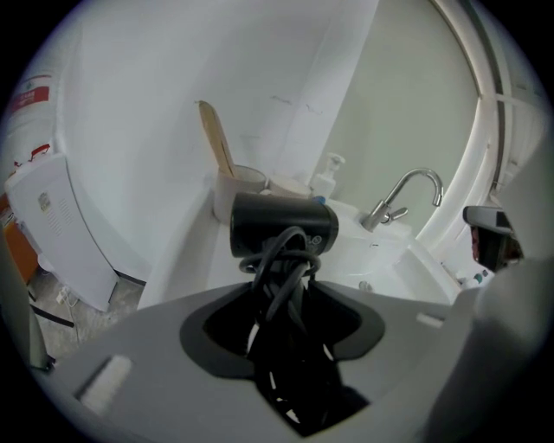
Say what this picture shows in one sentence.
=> The picture shows a gripper with a black, corded cylindrical object in front of a white washbasin with a metal faucet and a few items beside it.
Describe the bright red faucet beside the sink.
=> The faucet beside the sink is not red; it is a silver, curved metal one.
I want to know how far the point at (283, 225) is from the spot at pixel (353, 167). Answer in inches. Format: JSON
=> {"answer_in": 20.4}
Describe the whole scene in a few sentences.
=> A wide-angle view looks over a grey gripper holding a black cylindrical object with a bundled dark cord, in front of a white sink with a curved metal faucet. Behind it are a light-coloured cup with a wooden-looking implement in it and a white pump bottle, set against a pale wall and a round-edged mirror. A white panel and a grey floor are visible on the left.
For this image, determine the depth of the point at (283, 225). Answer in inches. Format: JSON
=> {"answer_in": 4.3}
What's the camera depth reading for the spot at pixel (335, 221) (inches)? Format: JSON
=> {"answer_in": 4.8}
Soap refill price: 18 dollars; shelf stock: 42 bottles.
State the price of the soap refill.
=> The soap refill costs 18 dollars.
